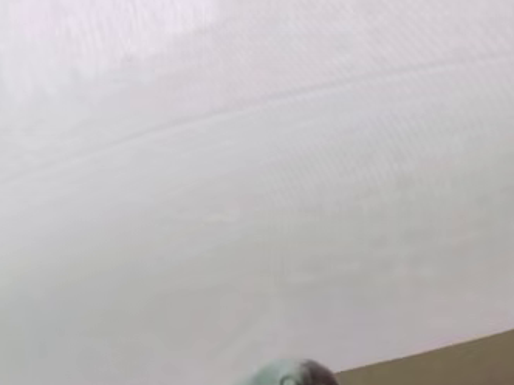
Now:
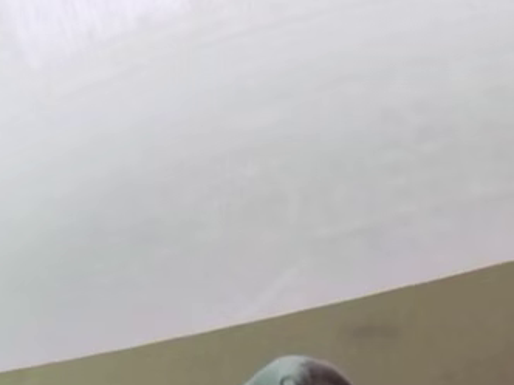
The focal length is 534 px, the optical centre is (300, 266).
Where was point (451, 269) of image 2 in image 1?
[407, 345]
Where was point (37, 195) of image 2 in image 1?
[16, 265]
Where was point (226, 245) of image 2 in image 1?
[193, 319]
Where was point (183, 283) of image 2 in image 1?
[152, 353]
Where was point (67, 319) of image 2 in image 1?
[42, 380]
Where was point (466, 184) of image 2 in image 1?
[423, 265]
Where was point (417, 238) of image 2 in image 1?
[374, 316]
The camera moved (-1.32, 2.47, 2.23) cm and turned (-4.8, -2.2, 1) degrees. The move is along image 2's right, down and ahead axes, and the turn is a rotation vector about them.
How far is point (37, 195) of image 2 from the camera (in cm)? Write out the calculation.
Match in image 1: (16, 265)
Lens distortion: too large to triangulate
Estimated depth ~ 37.2 cm
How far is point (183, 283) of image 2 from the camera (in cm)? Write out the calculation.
Match in image 1: (152, 353)
Lens distortion: too large to triangulate
Estimated depth ~ 41.0 cm
